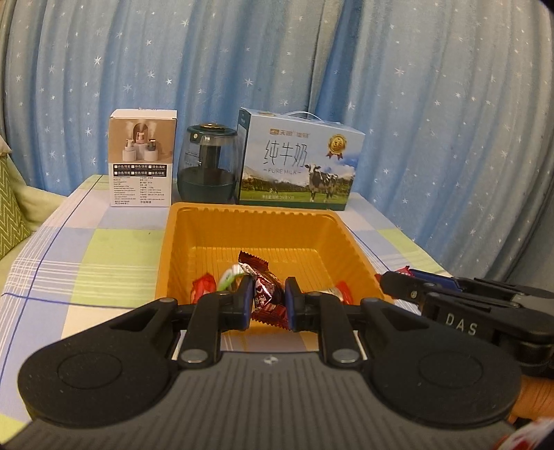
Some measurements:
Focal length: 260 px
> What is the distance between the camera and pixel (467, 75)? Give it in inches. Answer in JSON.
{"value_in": 23.1}
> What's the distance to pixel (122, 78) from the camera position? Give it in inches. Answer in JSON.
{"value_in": 26.5}
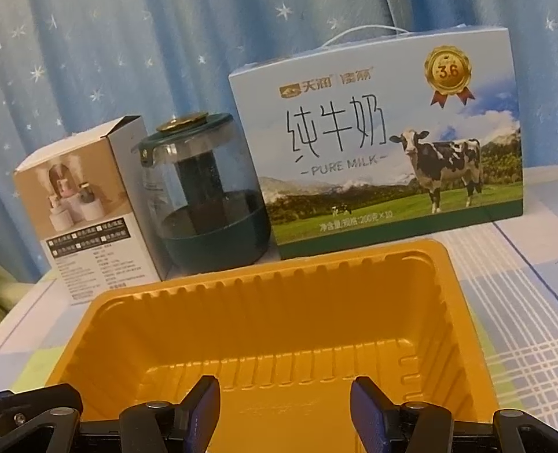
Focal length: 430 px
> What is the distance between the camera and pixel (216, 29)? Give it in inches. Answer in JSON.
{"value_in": 26.3}
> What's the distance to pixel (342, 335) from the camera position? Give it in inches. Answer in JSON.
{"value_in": 12.0}
